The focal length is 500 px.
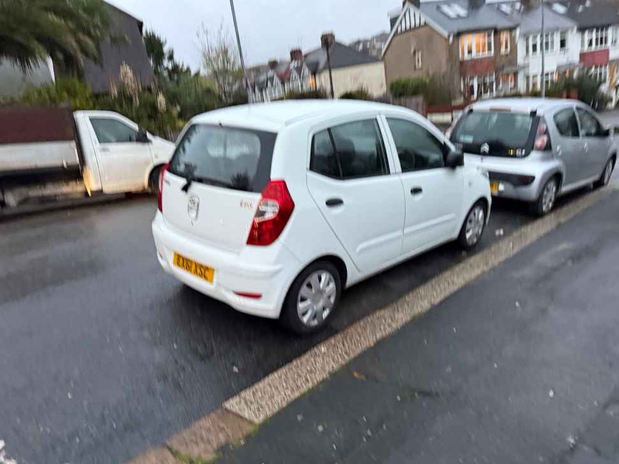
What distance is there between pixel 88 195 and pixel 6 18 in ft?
22.6

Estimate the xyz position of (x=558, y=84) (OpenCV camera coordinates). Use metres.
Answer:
(16.95, -10.08, 34.08)

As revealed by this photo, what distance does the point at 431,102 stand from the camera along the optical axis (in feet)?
99.1

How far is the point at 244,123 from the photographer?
12.7ft

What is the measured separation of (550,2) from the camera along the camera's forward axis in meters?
45.9

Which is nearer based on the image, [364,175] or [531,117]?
[364,175]

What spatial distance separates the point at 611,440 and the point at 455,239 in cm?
305

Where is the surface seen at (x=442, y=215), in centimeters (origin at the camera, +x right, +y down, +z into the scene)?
(136, -17, 511)

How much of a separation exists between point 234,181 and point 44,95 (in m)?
11.6

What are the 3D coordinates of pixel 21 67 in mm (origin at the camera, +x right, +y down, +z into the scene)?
(-8099, -4649, 14056)

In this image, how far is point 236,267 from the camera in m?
3.60

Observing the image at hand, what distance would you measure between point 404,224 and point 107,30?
46.9ft

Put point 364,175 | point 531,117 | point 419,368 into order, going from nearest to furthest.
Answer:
point 419,368
point 364,175
point 531,117

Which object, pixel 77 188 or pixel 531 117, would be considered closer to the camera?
pixel 531 117

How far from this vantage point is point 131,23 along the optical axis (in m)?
26.0

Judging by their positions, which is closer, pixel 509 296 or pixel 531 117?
pixel 509 296

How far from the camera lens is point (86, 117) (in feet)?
28.8

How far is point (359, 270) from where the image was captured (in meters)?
4.32

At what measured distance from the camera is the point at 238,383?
3.39m

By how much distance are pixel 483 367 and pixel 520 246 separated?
2881mm

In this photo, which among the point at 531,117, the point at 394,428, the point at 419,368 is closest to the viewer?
the point at 394,428

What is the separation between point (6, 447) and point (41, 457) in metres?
0.25

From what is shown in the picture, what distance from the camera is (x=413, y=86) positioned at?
31189 millimetres
